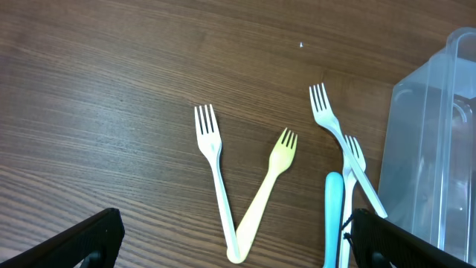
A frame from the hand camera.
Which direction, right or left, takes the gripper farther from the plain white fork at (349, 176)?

Left

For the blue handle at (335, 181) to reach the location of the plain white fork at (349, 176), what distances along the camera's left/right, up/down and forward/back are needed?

1.7 centimeters right; 0.6 centimeters up; 0.1 centimeters back

